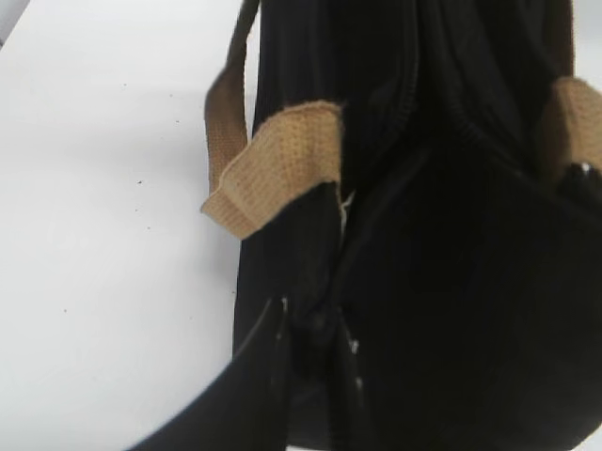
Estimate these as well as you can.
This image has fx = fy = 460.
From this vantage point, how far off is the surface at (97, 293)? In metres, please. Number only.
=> 0.216
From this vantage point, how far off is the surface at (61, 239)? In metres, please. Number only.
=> 0.229
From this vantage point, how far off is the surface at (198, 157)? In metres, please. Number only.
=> 0.247
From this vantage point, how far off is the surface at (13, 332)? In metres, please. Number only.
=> 0.210
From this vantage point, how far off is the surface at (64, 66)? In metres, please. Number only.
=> 0.279
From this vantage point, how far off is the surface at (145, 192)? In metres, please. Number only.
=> 0.239
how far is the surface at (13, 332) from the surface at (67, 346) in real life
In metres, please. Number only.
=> 0.027
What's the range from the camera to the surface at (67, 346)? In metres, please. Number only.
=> 0.206
